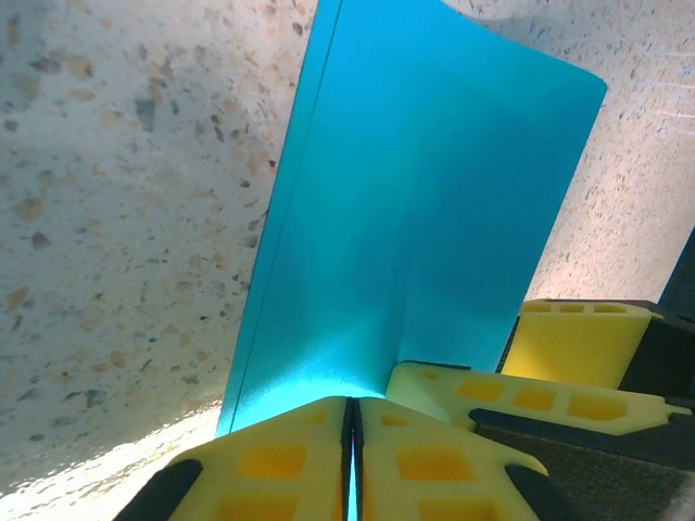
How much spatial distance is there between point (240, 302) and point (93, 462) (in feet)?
0.125

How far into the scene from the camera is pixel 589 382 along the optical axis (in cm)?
14.3

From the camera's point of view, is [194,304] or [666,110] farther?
[666,110]

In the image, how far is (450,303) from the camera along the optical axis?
119 millimetres

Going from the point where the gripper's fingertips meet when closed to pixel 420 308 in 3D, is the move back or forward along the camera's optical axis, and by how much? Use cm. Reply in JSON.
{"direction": "forward", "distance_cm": 2.3}

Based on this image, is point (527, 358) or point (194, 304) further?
point (527, 358)

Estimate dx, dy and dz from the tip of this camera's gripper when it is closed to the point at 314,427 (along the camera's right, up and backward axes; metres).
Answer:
(-0.007, 0.005, 0.019)

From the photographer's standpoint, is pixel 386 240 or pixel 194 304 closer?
pixel 194 304

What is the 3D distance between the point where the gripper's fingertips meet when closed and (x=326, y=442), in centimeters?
2.6

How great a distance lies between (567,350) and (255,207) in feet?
0.398

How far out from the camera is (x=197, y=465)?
62 mm

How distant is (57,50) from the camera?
5.0 cm

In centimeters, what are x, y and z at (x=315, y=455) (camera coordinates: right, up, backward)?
(-0.5, -3.0, -6.5)

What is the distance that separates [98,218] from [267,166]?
0.094ft

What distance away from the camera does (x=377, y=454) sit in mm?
65

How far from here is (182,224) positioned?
6.9 centimetres

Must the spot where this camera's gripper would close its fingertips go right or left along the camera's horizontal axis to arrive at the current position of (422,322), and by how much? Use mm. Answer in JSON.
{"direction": "right", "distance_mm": 20}

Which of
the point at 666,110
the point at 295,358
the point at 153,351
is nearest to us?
the point at 153,351

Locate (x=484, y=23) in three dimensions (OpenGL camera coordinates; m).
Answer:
(0.033, 0.057, -0.101)

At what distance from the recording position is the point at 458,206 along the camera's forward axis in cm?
11.0

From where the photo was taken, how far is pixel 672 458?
6.6 cm

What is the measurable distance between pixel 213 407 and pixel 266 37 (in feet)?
0.236

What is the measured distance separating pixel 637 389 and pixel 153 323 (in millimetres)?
146

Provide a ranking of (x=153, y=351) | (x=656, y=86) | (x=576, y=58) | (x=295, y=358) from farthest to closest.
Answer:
1. (x=656, y=86)
2. (x=576, y=58)
3. (x=295, y=358)
4. (x=153, y=351)

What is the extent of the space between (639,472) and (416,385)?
4.8cm

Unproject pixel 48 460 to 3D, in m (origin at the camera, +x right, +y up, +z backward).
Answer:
(-0.049, -0.033, -0.069)

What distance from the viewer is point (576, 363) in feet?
0.472
